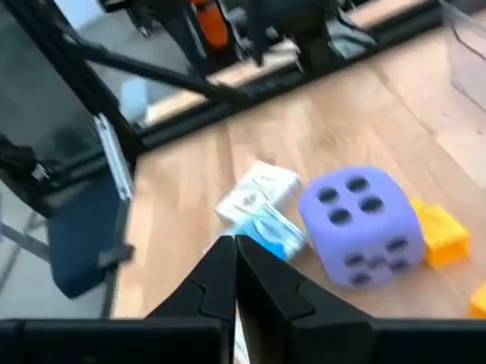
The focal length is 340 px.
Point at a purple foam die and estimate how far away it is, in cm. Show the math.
Position in the image: (356, 210)
Endpoints: (335, 171), (390, 281)
Span in the image = √((390 − 335)² + (281 − 171)²) = 123 px
True span ≈ 10.2 cm
Distance from the camera = focal length × true span / span in the image = 340 × 10.2 / 123 = 28.2 cm
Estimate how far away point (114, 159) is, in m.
0.588
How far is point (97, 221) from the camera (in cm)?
108.6
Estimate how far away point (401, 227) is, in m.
0.250
